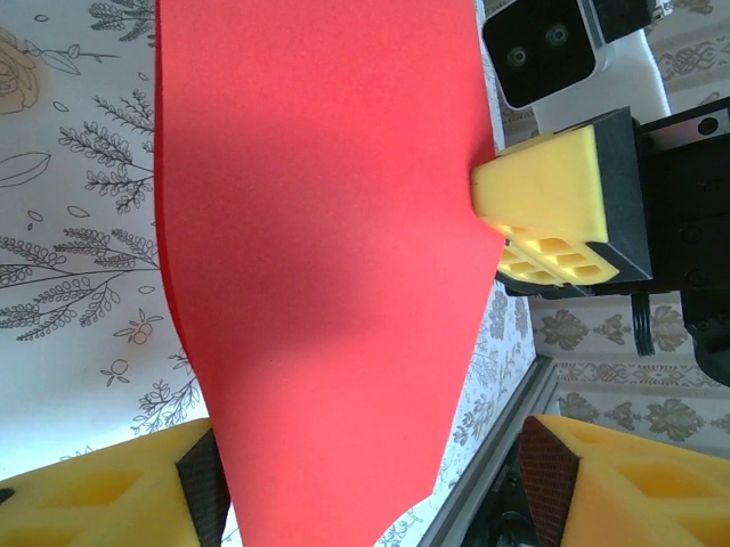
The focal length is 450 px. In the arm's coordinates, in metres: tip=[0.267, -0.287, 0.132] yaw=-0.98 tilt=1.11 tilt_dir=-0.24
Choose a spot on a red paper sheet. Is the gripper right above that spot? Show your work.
Red paper sheet: at (331, 256)
Going straight down, the gripper lands at: (318, 430)
Offset right in the picture: about -0.008 m, ignoring height (the point only appears right of the landing spot because of the viewpoint)
Offset up in the picture: about 0.039 m
Picture right, in the arm's axes = (cos(yaw), sin(yaw)) = (cos(-0.98), sin(-0.98)) = (0.557, -0.830)
Picture up, in the arm's axes = (-sin(yaw), cos(yaw)) = (0.830, 0.557)
Move = offset right * picture right + offset up * picture up = -0.008 * (0.557, -0.830) + 0.039 * (0.830, 0.557) = (0.028, 0.028) m
Target = tip + move = (0.267, -0.287) + (0.028, 0.028) = (0.295, -0.259) m
Distance to move = sqrt(0.028^2 + 0.028^2) = 0.040 m
Lined up (within 0.02 m)? 0.040 >= 0.02, so no
